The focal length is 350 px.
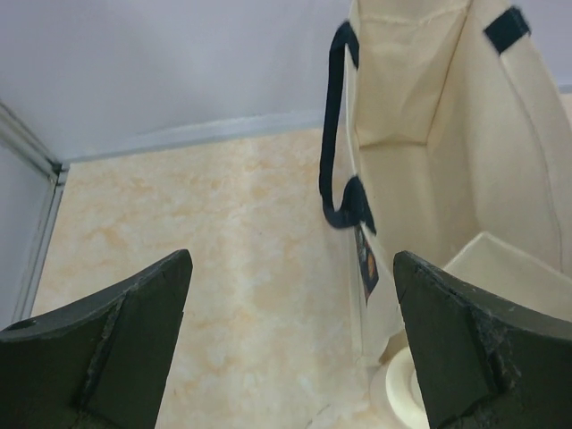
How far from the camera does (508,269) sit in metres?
0.211

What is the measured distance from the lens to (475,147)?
365 mm

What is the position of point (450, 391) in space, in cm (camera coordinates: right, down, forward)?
(4.4, 4.9, 9.5)

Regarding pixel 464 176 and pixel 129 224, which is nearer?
pixel 464 176

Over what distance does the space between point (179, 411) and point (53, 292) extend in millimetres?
256

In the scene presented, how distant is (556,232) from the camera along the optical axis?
0.244m

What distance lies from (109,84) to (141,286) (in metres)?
0.539

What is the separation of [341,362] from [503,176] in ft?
0.877

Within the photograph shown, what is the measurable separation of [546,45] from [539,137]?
403mm

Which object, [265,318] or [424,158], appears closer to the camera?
[265,318]

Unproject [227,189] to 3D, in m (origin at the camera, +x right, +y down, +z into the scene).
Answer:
(-0.100, -0.040, 0.553)

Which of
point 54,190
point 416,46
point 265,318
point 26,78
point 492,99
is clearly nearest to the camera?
point 492,99

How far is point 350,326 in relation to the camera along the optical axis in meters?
0.433

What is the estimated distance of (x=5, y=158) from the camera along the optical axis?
56.0 centimetres

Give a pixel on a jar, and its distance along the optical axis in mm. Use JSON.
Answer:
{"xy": [398, 389], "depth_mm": 279}

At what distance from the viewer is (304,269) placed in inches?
18.72

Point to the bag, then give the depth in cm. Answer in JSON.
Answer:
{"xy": [429, 134], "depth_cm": 53.5}

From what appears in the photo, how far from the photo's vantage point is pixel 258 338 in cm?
43.6

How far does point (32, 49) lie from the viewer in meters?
0.476
